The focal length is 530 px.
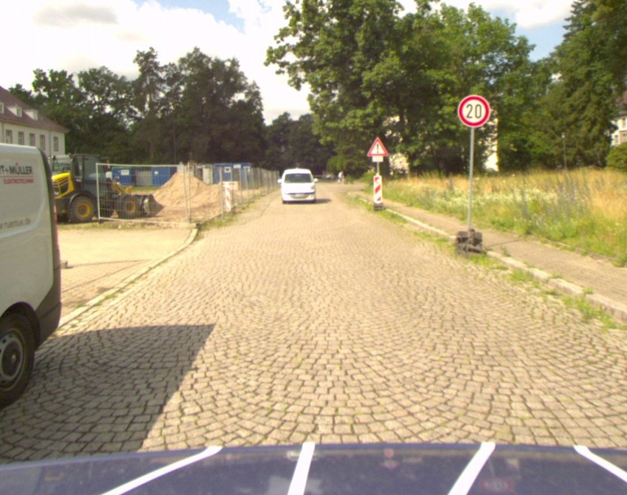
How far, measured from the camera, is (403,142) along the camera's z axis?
38296mm

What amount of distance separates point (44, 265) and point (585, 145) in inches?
2960

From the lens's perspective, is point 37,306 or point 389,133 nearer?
point 37,306

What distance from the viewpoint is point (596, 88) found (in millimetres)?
60286

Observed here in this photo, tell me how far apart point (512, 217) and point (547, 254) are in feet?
10.9

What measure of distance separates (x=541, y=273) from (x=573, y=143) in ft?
223

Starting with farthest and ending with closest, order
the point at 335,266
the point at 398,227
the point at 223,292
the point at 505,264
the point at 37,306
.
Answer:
the point at 398,227 → the point at 335,266 → the point at 505,264 → the point at 223,292 → the point at 37,306

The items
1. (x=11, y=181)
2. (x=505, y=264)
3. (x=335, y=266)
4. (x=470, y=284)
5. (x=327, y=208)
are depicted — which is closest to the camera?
(x=11, y=181)

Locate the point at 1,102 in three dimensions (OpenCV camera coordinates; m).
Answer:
(-40.15, -18.69, 66.40)

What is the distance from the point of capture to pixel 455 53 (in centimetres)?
4556

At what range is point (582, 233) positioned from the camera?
33.3 feet

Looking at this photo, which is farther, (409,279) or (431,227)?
(431,227)

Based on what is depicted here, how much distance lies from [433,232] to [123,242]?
8.28m

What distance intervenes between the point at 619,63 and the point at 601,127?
54.4m

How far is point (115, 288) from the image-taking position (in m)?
8.76

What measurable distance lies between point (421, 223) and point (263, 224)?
5253mm

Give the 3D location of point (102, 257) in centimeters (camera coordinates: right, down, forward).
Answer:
(-456, 17, 1161)

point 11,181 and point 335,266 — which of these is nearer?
point 11,181

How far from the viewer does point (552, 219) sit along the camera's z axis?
36.8 feet

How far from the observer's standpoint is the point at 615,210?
12293mm

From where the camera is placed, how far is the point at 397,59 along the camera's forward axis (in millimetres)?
35328

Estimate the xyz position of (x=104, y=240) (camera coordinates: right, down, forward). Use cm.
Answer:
(-557, -24, 1426)

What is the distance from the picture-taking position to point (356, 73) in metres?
36.4
